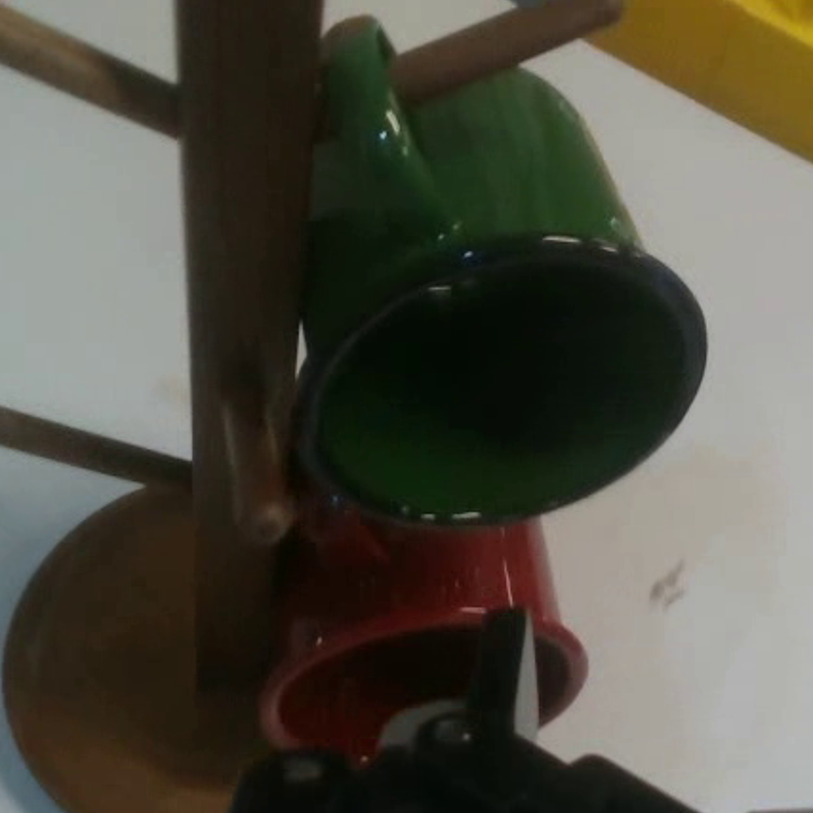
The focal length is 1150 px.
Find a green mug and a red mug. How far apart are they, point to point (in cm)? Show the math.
Green mug: at (507, 356), depth ≈ 28.9 cm
Red mug: at (385, 600), depth ≈ 30.9 cm
Gap in the image plane ≈ 7.2 cm
Depth gap = 30.9 − 28.9 = 2.0 cm
Distance = √(gap in the image plane² + depth gap²) = √(7.2² + 2.0²) = 7.5 cm
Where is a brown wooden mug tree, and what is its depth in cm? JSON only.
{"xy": [139, 638], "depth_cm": 39.8}
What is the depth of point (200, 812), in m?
0.38
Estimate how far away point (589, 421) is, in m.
0.28
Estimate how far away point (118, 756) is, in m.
0.38
